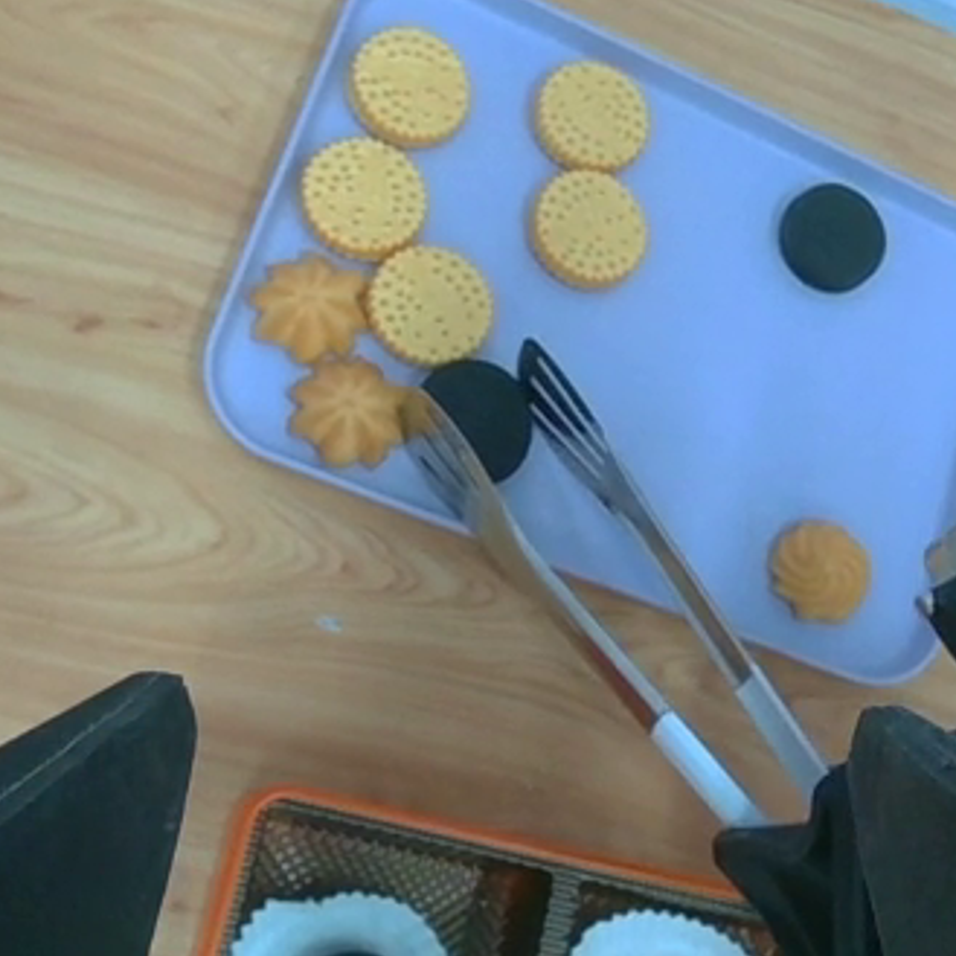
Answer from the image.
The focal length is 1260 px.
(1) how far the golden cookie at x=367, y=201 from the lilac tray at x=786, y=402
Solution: 18.6 cm or so.
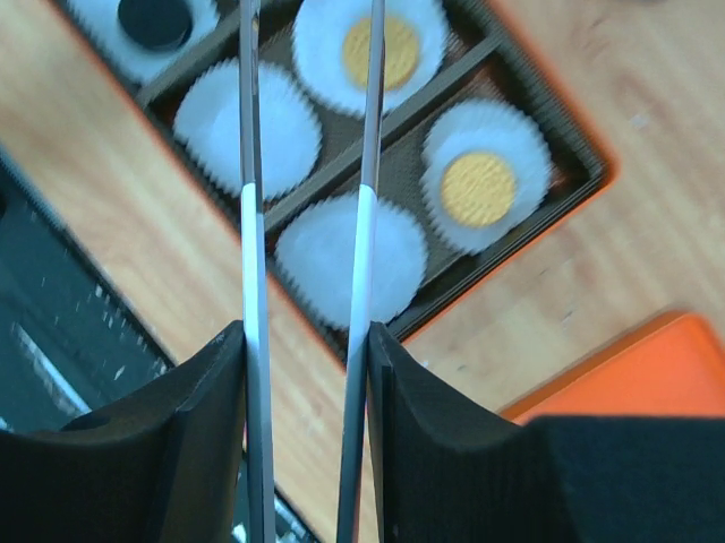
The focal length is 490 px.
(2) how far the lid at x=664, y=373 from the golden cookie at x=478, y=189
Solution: 18.5 cm or so.
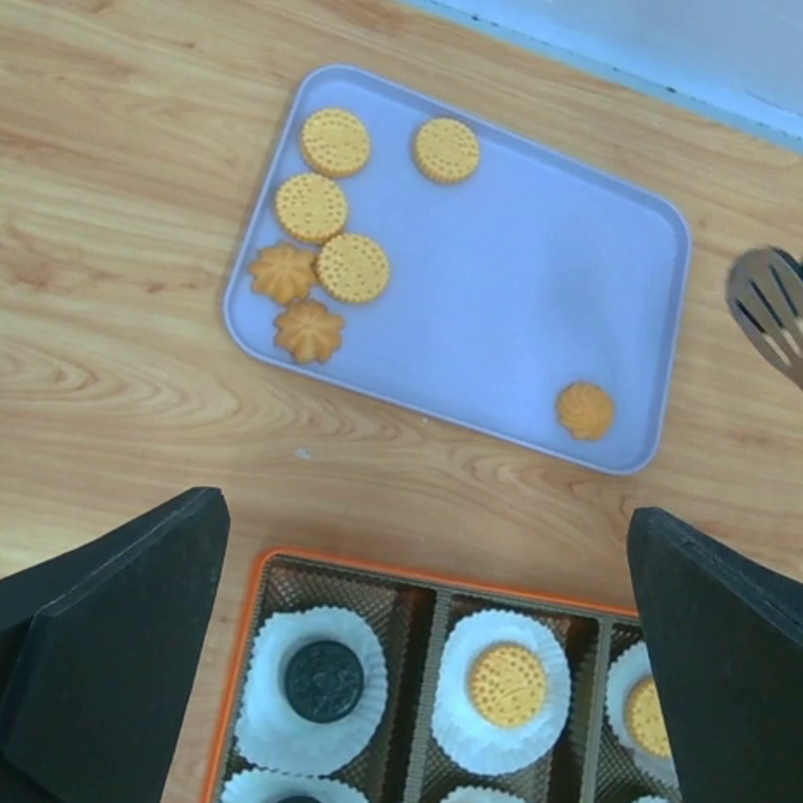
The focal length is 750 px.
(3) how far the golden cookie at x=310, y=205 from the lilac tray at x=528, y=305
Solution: 16.4 cm or so.
